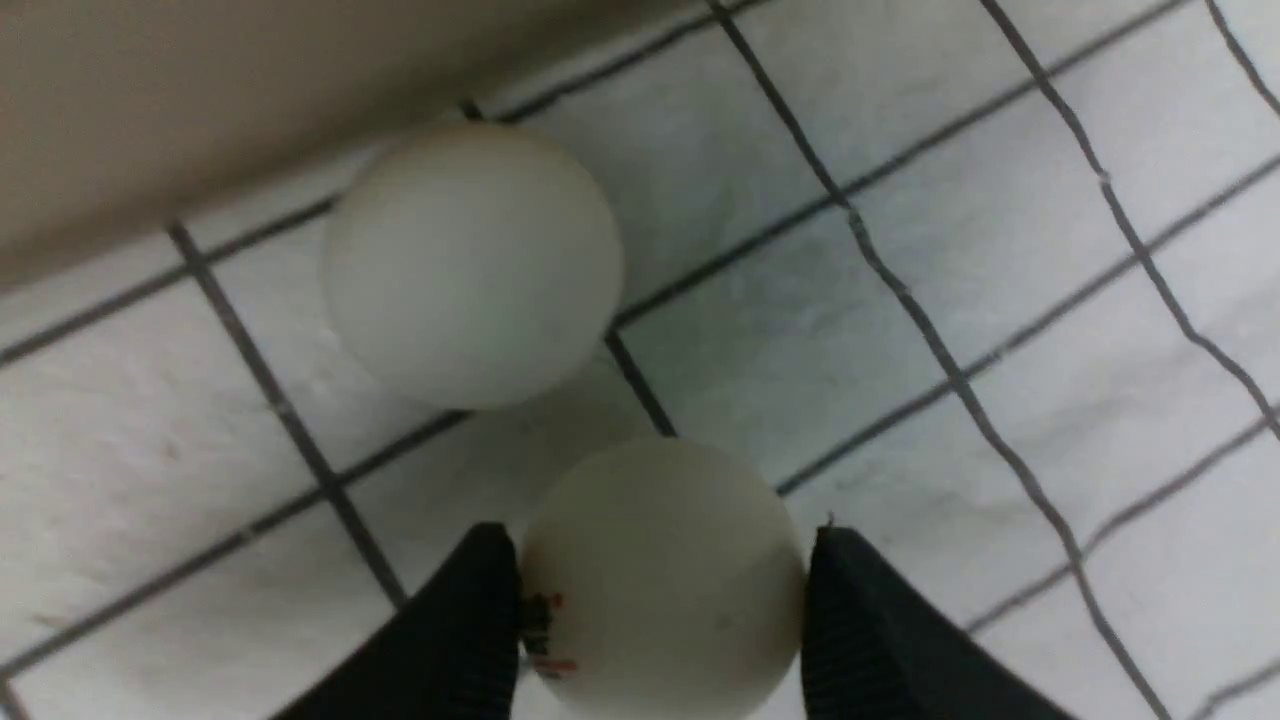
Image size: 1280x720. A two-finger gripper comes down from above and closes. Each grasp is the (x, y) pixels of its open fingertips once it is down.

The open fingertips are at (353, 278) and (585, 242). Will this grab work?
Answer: No

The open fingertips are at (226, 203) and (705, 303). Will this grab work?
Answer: Yes

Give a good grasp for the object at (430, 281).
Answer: [[239, 129], [704, 389]]

